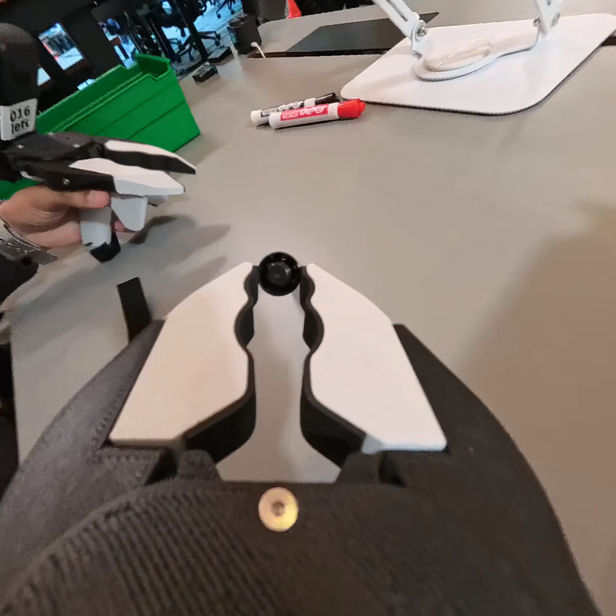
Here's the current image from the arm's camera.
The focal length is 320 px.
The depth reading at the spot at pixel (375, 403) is seventy-six millimetres.
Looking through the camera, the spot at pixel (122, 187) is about two hundred fifty-four millimetres away.
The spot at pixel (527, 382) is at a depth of one hundred sixty-nine millimetres.
